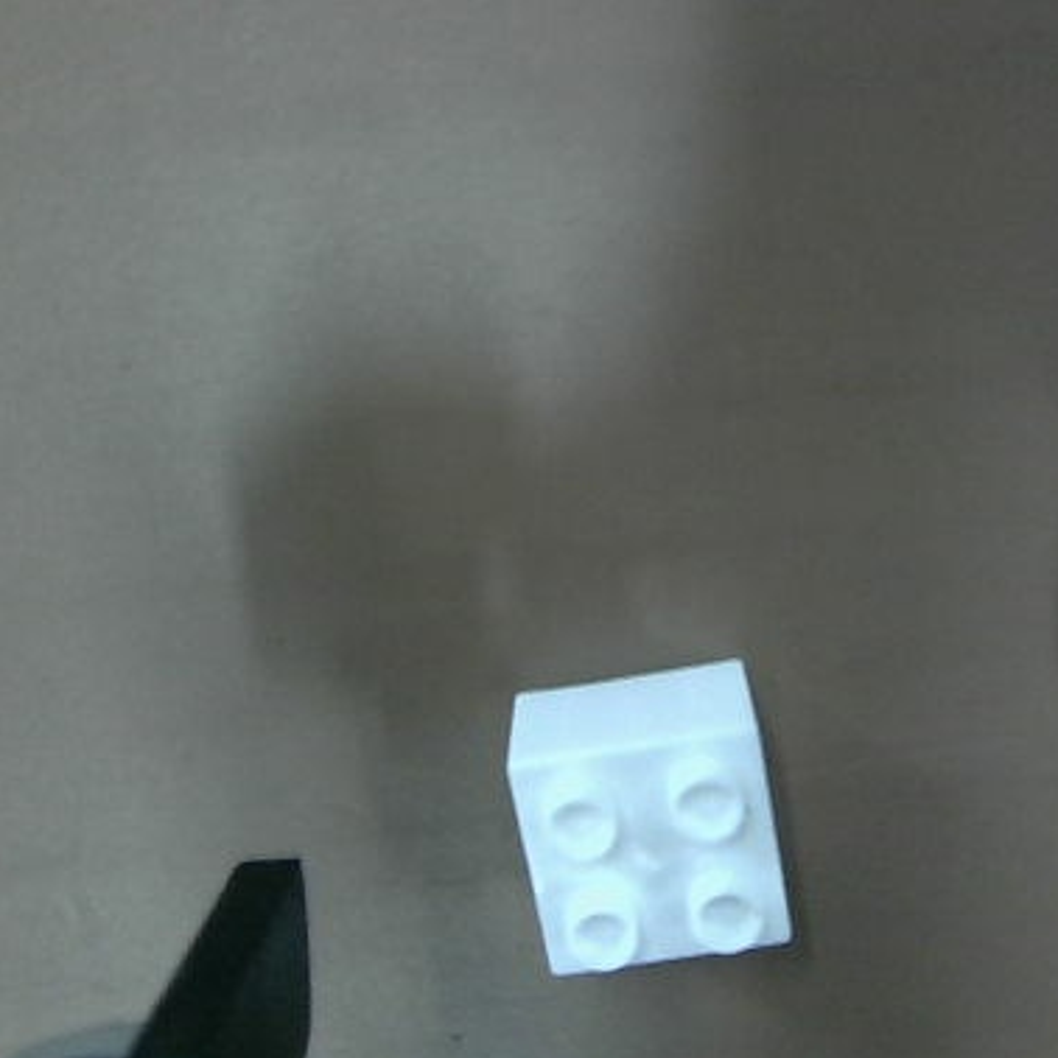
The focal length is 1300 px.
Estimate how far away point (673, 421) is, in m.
0.172
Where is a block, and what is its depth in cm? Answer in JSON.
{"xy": [636, 776], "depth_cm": 16.5}
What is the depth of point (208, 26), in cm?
15.8
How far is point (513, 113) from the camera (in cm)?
16.1
